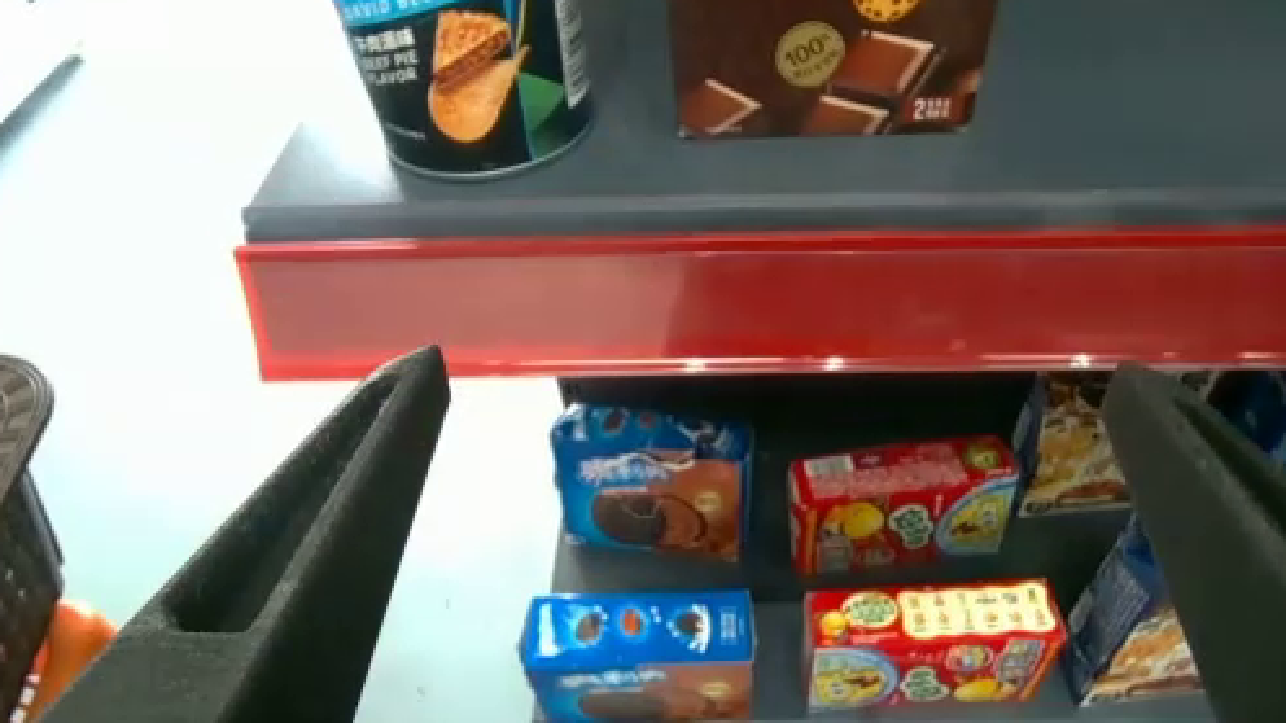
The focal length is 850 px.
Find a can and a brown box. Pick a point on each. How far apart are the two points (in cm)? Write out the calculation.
Can: pixel (462, 60), depth ~ 23.3 cm
Brown box: pixel (825, 50), depth ~ 23.8 cm
Difference across the image ~ 10.1 cm
Depth difference = 23.8 - 23.3 = 0.5 cm
Distance = sqrt(difference across the image**2 + depth difference**2) = sqrt(10.1**2 + 0.5**2) = 10.1 cm
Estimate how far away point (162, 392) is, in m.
1.46
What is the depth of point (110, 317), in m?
1.57
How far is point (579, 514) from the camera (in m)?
0.63
